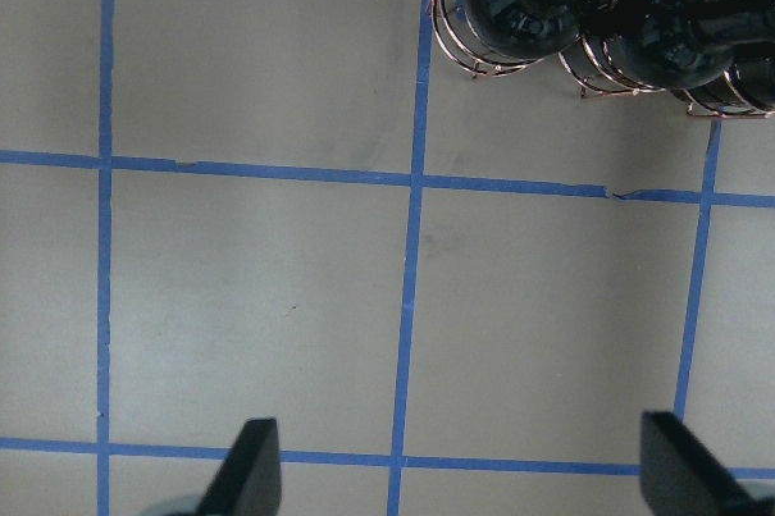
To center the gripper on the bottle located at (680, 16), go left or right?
Right.
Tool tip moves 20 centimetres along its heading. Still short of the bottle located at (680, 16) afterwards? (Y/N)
N.
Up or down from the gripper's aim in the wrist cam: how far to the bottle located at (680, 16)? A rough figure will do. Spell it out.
Up by fourteen centimetres.
